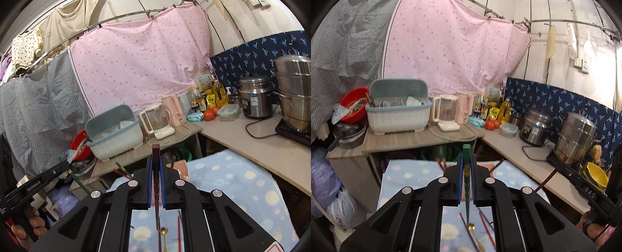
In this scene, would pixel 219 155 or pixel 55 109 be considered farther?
pixel 55 109

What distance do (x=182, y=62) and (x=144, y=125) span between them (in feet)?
2.393

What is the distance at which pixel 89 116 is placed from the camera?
92.6 cm

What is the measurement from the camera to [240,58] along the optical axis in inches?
26.75

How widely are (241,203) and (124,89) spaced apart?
1.038 meters

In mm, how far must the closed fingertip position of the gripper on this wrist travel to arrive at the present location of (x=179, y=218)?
322

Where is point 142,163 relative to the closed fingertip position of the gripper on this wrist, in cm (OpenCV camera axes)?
(-8.9, 17.4, 61.5)

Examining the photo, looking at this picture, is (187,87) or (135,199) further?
(187,87)

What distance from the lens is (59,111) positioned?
0.816m

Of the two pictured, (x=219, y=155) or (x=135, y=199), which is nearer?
(x=135, y=199)

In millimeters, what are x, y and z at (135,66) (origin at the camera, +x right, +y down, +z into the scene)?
(-176, -541, 904)

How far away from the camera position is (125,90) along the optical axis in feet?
3.095

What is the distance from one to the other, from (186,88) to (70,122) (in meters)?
1.136

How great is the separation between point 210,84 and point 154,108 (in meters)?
0.745

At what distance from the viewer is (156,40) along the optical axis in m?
0.899

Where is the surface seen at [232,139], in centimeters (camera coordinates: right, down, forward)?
(39.3, 4.8, 53.9)

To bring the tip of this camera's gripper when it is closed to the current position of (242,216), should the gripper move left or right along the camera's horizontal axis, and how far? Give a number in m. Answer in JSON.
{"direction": "right", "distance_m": 0.047}

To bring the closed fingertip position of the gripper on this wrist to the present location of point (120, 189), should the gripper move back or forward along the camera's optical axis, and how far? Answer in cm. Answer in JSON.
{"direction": "back", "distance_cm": 6.0}

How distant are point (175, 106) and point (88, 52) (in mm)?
897

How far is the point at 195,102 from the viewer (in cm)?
109.2

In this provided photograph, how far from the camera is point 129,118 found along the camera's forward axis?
2.998 feet

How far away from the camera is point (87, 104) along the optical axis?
88.9cm

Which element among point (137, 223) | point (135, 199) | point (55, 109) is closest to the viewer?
point (135, 199)

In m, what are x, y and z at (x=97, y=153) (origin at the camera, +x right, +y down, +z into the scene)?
(-0.412, 0.160, 0.753)

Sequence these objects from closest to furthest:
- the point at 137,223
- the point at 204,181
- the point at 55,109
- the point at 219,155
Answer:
the point at 137,223
the point at 204,181
the point at 219,155
the point at 55,109

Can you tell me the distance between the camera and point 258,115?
545 millimetres

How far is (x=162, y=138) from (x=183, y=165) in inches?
17.62
